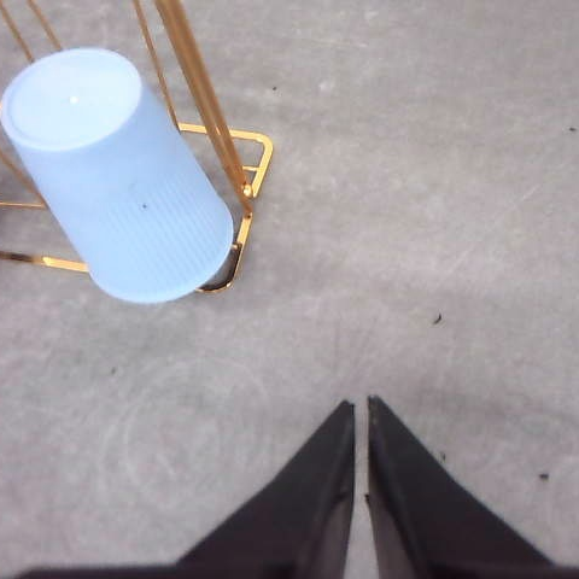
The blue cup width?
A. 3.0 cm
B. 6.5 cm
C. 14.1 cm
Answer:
B.
